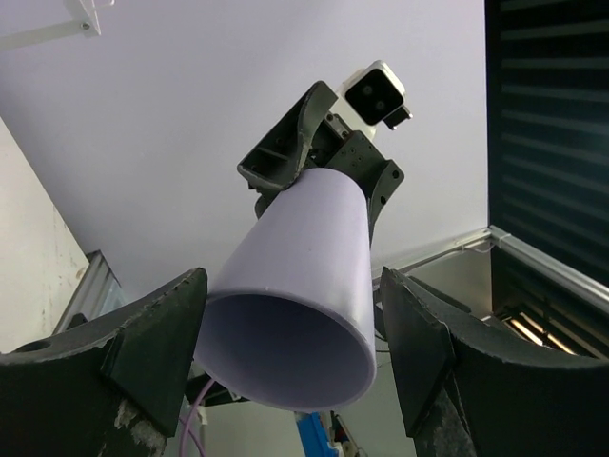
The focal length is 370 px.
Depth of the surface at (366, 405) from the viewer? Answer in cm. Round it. 319
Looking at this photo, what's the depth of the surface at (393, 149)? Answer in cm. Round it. 86
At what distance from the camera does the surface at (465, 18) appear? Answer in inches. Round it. 31
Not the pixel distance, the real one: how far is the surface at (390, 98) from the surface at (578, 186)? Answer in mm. 2396
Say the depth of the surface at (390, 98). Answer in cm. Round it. 34
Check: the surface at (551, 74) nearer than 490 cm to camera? yes
